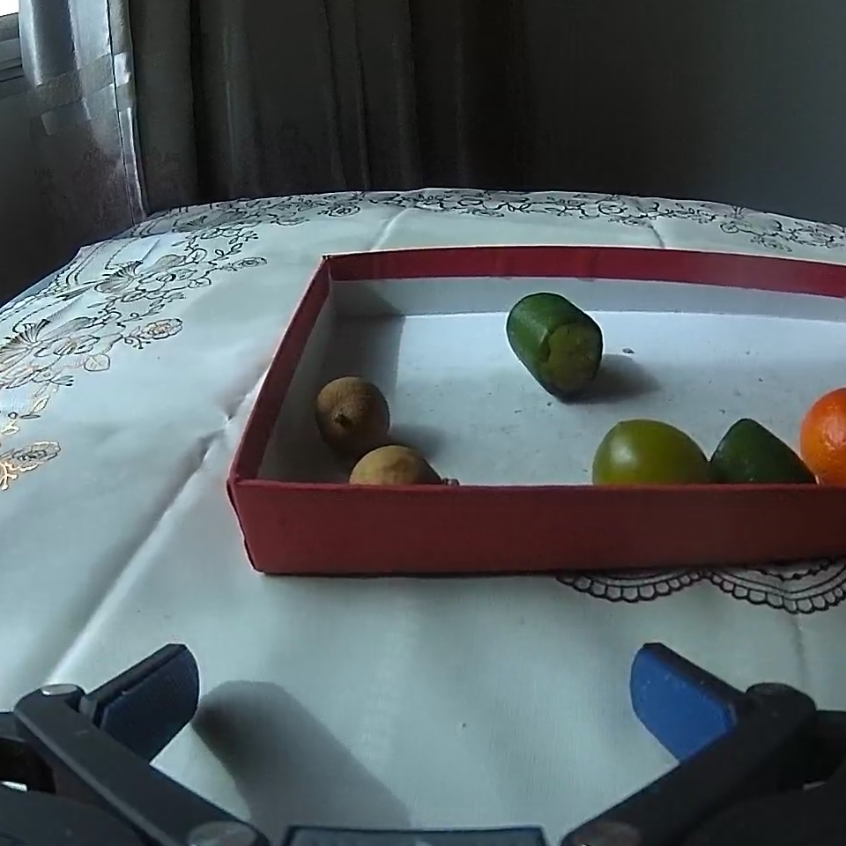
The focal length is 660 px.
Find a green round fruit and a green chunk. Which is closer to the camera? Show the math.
Green round fruit: pixel (641, 452), depth ≈ 17.2 cm
Green chunk: pixel (553, 337), depth ≈ 23.6 cm
Compare the depths: 17.2 < 23.6
Answer: green round fruit
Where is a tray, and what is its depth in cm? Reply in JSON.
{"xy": [715, 340], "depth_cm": 29.1}
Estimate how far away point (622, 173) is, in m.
1.103
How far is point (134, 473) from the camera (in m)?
0.233
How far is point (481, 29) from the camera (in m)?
1.003
